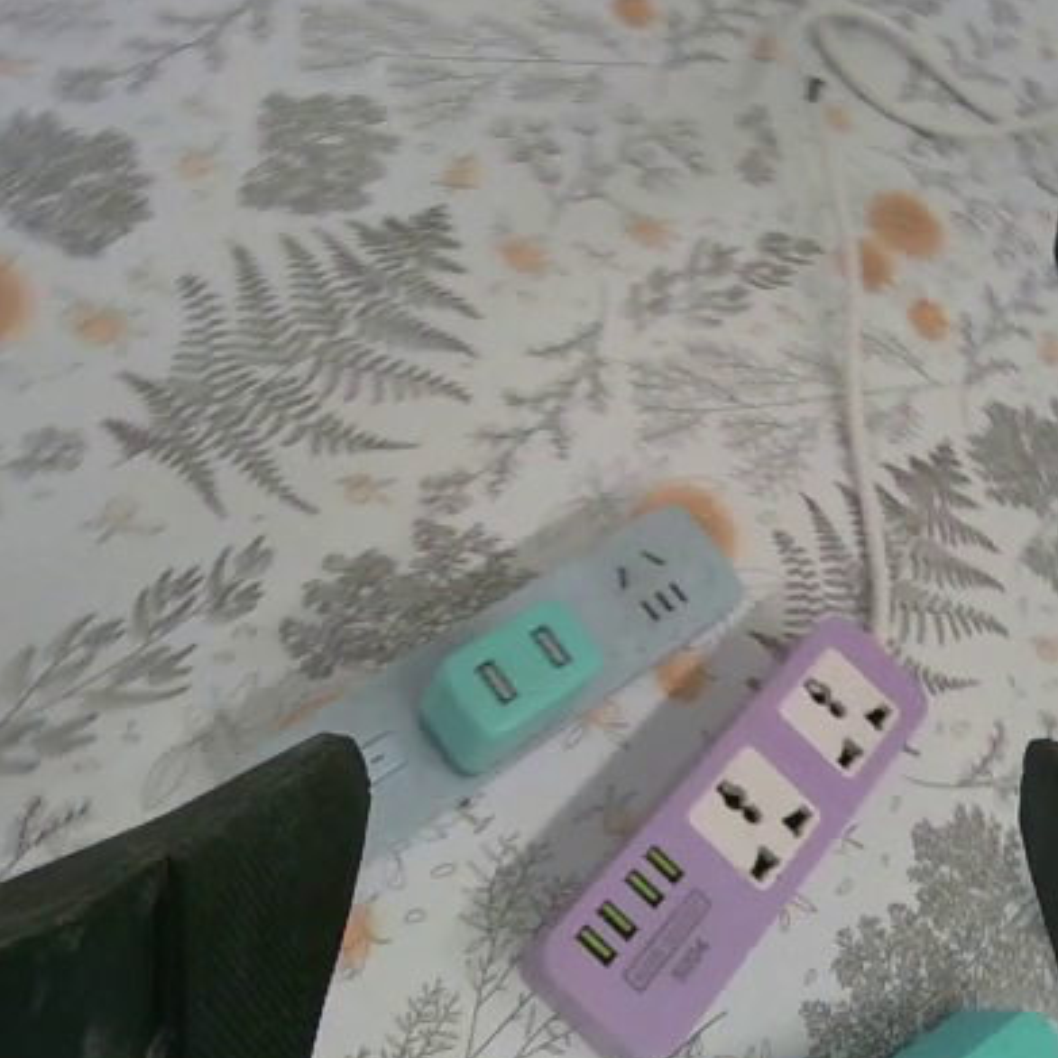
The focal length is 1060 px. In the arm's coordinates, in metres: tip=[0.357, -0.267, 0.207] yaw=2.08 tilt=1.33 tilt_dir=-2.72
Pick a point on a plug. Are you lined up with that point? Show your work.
Plug: pixel (523, 683)
Where the gripper would land if lowered straight down: (477, 950)
Offset right in the image ≈ -0.005 m (as if seen from straight overhead; perspective puts the point's pixel right of the landing spot)
Offset up in the image ≈ 0.057 m
Image right, in the arm's axes = (cos(yaw), sin(yaw)) = (cos(2.08), sin(2.08)) = (-0.487, 0.873)
Image up, in the arm's axes = (-sin(yaw), cos(yaw)) = (-0.873, -0.487)
Move = offset right * image right + offset up * image up = -0.005 * (-0.487, 0.873) + 0.057 * (-0.873, -0.487) = (-0.047, -0.032) m
Target = tip + move = (0.357, -0.267) + (-0.047, -0.032) = (0.310, -0.299) m
Length of the move = sqrt((-0.047)^2 + (-0.032)^2) = 0.057 m
Lined up (within 0.02 m)? 0.057 >= 0.02, so no
